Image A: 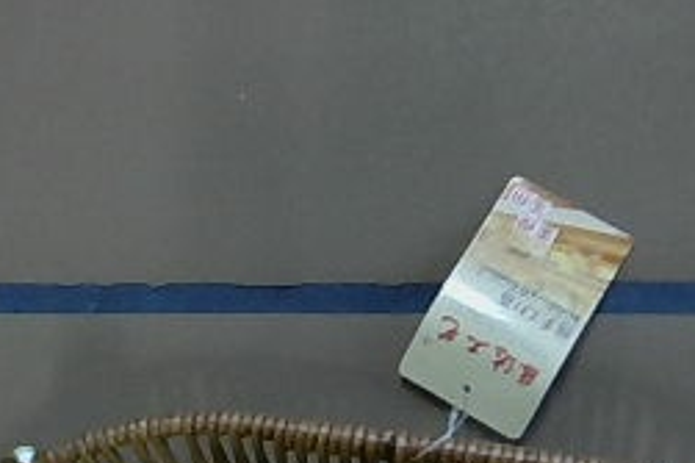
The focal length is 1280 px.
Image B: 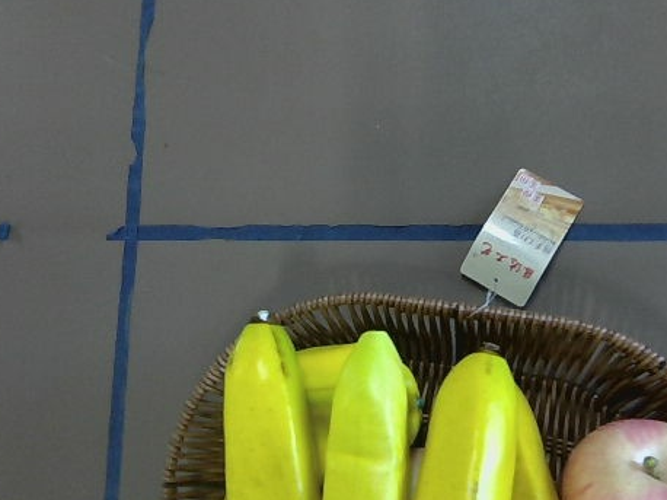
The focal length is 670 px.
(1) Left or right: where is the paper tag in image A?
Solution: Right.
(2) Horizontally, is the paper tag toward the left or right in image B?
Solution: Right.
